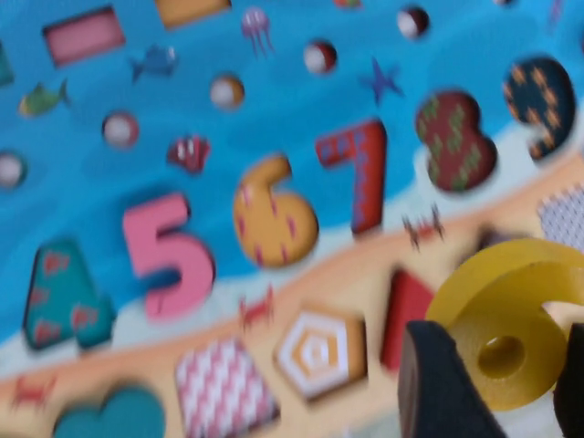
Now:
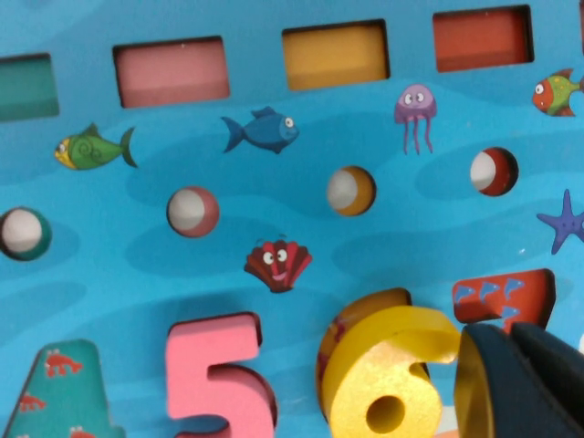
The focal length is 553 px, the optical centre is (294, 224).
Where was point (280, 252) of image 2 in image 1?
[188, 144]
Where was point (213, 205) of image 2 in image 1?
[133, 122]
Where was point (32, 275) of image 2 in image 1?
[20, 196]
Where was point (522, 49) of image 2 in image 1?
out of view
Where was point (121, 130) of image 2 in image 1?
[59, 82]
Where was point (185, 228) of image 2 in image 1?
[118, 142]
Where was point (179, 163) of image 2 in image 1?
[101, 98]
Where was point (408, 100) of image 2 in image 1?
[249, 21]
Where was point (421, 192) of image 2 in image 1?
[275, 82]
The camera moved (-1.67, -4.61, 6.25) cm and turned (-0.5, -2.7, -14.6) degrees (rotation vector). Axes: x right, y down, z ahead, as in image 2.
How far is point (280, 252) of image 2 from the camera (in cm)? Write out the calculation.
Same point in image 1: (188, 144)
Lens distortion: small
Without the rotation = (188, 144) rotated by (0.5, 2.7, 14.6) degrees = (238, 119)
Disparity in y = 119 - 252 = -133 px
Pixels from centre = 119 - 224 = -105 px
Depth = (focal length × move down - pixels from centre × move ahead) / disparity = (553 × (-4.61) - (-105) × 6.25) / (-133) = (-2549.33 - (-656.25)) / (-133) = -1893.08 / (-133) = 14.2 cm
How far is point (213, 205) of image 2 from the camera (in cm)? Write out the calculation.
Same point in image 1: (133, 122)
Lens distortion: small
Without the rotation = (133, 122) rotated by (0.5, 2.7, 14.6) degrees = (191, 85)
Disparity in y = 85 - 205 = -120 px
Pixels from centre = 85 - 224 = -139 px
Depth = (focal length × move down - pixels from centre × move ahead) / disparity = (553 × (-4.61) - (-139) × 6.25) / (-120) = (-2549.33 - (-868.75)) / (-120) = -1680.58 / (-120) = 14.0 cm
